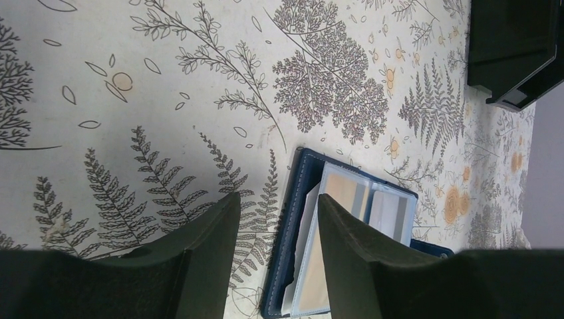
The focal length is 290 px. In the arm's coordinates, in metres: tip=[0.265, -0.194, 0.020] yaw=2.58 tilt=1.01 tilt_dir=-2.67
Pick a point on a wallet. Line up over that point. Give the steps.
Wallet: at (308, 167)
Spot straight below the gripper: (260, 194)
Error right in the picture ≈ 0.035 m
Error up in the picture ≈ 0.014 m
Picture right, in the arm's axes = (cos(yaw), sin(yaw)) = (cos(2.58), sin(2.58)) = (-0.846, 0.533)
Picture up, in the arm's axes = (-sin(yaw), cos(yaw)) = (-0.533, -0.846)
Move = error right * picture right + error up * picture up = 0.035 * (-0.846, 0.533) + 0.014 * (-0.533, -0.846) = (-0.037, 0.007) m
New position = tip + move = (0.265, -0.194) + (-0.037, 0.007) = (0.228, -0.187) m
Length of the move = sqrt((-0.037)^2 + 0.007^2) = 0.038 m
Lined up to begin with (within 0.02 m)? 0.038 >= 0.02, so no
